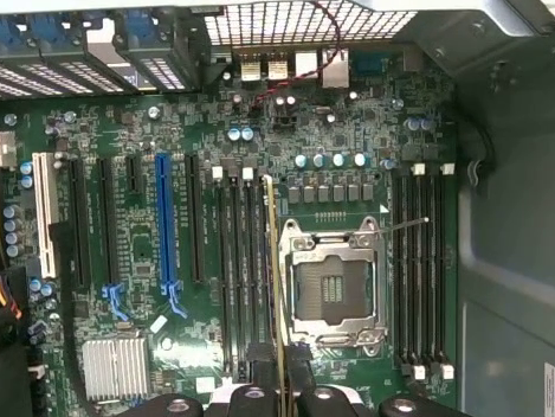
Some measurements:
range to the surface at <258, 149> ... 33.3 cm
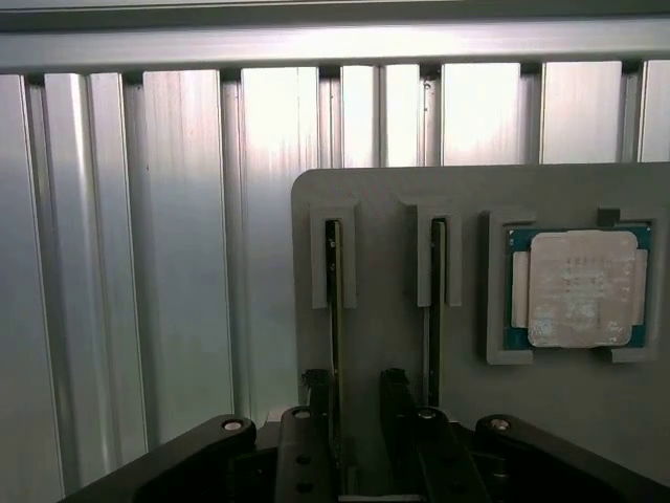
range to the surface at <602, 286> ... 14.5 cm
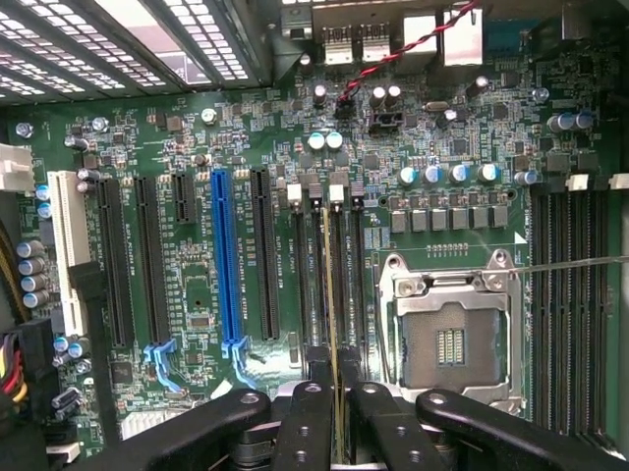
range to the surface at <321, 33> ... 18.5 cm
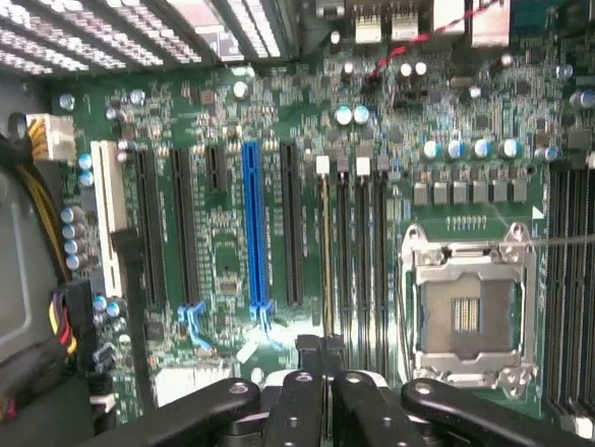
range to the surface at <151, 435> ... 8.0 cm
